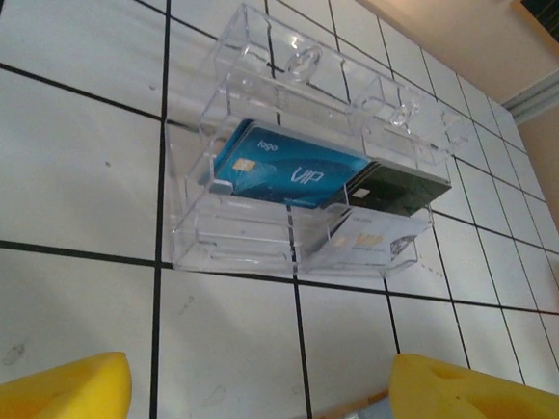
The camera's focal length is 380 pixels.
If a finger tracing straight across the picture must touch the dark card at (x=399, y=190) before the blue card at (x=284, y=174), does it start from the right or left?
Right.
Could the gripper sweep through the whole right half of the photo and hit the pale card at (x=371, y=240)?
Yes.
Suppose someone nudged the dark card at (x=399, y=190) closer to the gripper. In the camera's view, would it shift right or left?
Left.
